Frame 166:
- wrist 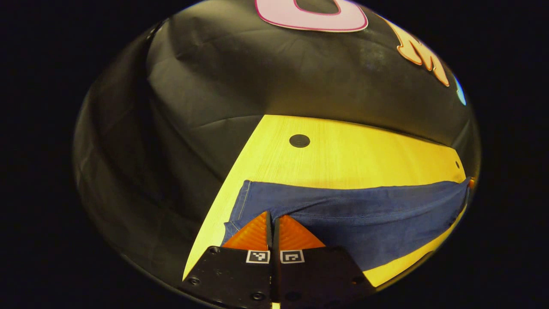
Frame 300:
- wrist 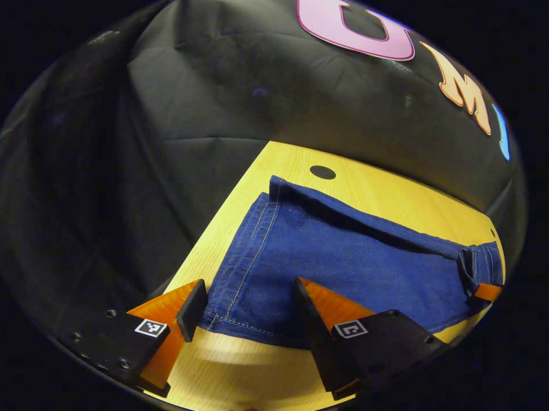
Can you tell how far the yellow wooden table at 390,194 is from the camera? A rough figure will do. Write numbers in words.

Thirty-five centimetres.

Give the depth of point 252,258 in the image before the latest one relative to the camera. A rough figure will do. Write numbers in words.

Five centimetres.

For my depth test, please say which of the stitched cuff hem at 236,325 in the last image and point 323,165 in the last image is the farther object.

Point 323,165 in the last image.

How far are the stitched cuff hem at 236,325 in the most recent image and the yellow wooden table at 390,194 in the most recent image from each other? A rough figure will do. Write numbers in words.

Forty centimetres.

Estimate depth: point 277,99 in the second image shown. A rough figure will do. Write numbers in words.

Thirty-six centimetres.

